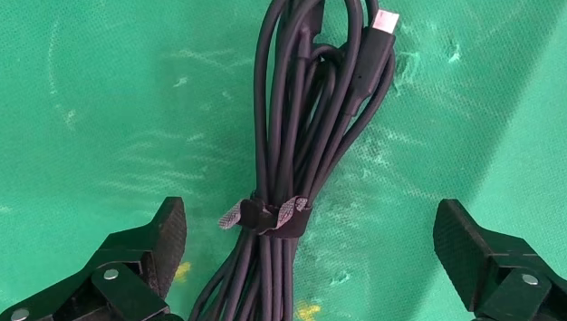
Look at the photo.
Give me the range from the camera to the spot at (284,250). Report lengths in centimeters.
That's 15.8 centimeters.
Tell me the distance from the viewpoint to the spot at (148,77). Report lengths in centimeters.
16.2 centimeters from the camera.
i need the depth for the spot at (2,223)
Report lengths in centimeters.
Approximately 17.1 centimeters.
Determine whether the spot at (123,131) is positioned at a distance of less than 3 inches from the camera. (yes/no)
no
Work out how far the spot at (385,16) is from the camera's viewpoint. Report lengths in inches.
Estimated at 5.5 inches.
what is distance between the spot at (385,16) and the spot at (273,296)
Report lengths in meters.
About 0.116 meters.
